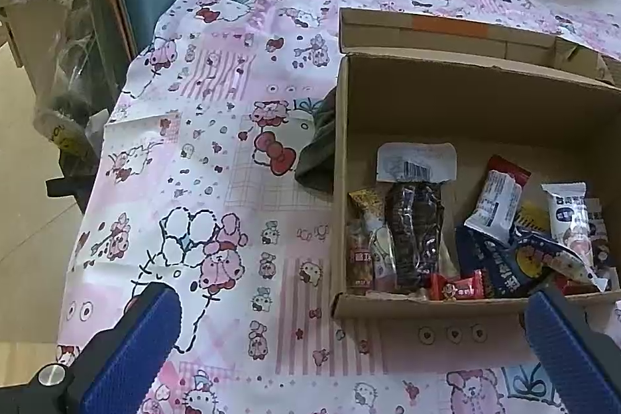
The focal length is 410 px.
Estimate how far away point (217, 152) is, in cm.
40.5
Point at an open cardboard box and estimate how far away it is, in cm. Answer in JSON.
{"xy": [489, 98], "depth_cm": 34.1}
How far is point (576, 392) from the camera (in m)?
0.074
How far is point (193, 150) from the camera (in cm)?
40.6
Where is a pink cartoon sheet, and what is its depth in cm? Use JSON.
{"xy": [283, 409], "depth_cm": 24.2}
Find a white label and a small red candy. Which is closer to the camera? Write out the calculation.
White label: pixel (417, 161), depth ≈ 35.7 cm
Small red candy: pixel (459, 287), depth ≈ 29.0 cm
Compare the depths: 29.0 < 35.7
Closer to the camera: small red candy
